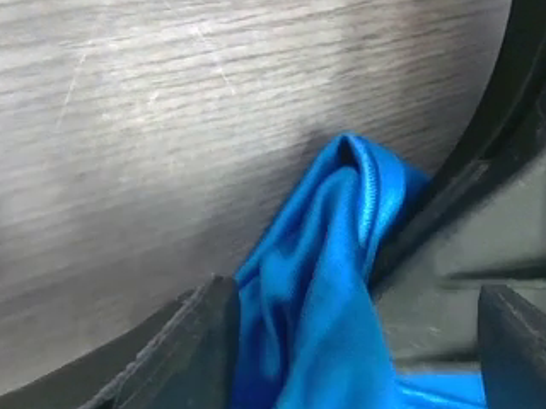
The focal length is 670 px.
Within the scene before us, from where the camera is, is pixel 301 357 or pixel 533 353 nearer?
pixel 533 353

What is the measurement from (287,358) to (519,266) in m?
0.06

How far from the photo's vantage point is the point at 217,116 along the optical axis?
155 mm

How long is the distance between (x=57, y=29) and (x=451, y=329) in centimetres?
11.0

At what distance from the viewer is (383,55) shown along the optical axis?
182mm

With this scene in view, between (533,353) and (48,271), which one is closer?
(533,353)

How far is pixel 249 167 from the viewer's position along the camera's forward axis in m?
0.16

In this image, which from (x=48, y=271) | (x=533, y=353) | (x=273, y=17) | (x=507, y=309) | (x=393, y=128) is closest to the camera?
(x=533, y=353)

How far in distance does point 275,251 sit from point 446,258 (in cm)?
4.1

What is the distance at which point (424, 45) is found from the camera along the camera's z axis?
19.0 centimetres

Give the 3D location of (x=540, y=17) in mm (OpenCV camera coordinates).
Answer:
(71, -50, 170)

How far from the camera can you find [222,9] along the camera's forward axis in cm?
15.2

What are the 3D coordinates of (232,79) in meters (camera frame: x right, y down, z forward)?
(-0.009, -0.028, 0.156)

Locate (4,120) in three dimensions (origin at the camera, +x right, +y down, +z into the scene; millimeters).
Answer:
(-48, -15, 130)

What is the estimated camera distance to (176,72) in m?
0.15

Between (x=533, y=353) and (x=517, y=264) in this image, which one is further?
(x=517, y=264)

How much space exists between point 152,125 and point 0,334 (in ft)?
0.17

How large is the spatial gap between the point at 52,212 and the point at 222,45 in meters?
0.05

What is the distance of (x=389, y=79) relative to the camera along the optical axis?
184mm

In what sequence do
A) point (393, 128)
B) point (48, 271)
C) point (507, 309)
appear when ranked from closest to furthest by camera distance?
point (507, 309) → point (48, 271) → point (393, 128)

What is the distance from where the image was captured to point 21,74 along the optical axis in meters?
0.13

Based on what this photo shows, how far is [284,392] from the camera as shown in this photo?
14.8cm

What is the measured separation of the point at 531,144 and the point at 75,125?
3.93 inches
